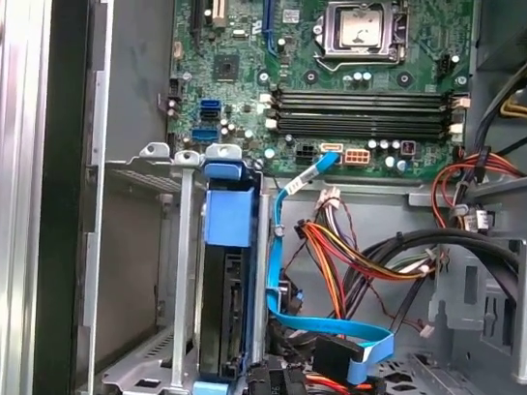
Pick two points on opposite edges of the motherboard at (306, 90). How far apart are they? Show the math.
Physical span: about 24.5 cm
Opposite edges: (168, 90), (467, 90)
Span in the image = 467 - 168 = 299 px
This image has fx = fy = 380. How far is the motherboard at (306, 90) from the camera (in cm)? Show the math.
Distance = focal length * physical span / span in the image = 380 * 24.5 / 299 = 31.1 cm
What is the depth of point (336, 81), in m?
0.316
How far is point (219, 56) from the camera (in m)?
0.327
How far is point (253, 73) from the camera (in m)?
0.324
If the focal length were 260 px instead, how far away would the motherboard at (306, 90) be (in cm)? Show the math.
Distance = focal length * physical span / span in the image = 260 * 24.5 / 299 = 21.3 cm
